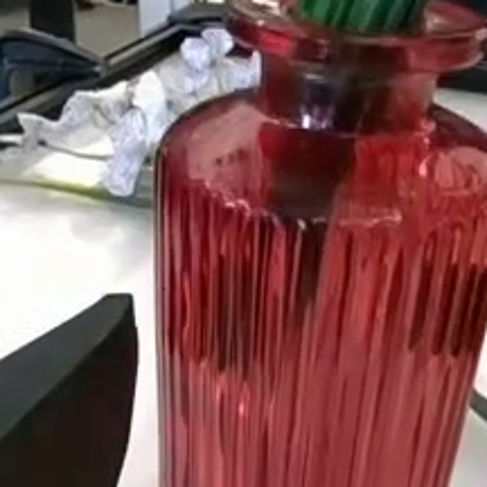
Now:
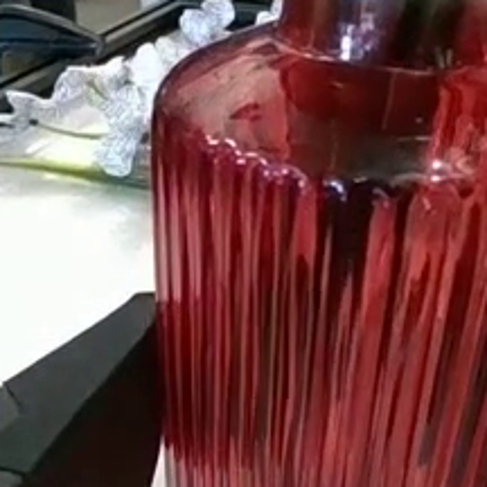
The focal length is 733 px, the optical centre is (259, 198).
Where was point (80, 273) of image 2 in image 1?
[85, 287]
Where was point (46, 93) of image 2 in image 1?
[53, 115]
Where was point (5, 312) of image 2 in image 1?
[16, 321]
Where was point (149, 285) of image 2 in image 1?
[149, 298]
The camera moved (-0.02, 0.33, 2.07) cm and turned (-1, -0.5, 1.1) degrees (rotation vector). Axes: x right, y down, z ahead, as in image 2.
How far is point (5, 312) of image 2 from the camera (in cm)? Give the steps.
Same point in image 1: (16, 321)
Lens distortion: small
Corrected for the turn = (16, 321) rotated by (1, 0.5, -1.1) degrees = (26, 312)
Parallax in x = 26 − 5 = 21 px
Pixels from centre = 26 − 259 = -233 px
Depth = (focal length × move right − pixels from centre × move ahead) / parallax = (733 × (-0.02) − (-233) × 2.07) / 21 = (-14.66 − (-482.31)) / 21 = 467.65 / 21 = 22.3 cm
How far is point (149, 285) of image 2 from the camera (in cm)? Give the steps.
Same point in image 1: (149, 298)
Lens distortion: small
Corrected for the turn = (149, 298) rotated by (1, 0.5, -1.1) degrees = (158, 287)
Parallax in x = 158 − 149 = 9 px, too small to triangulate
Depth by eye ≈ 24.3 cm
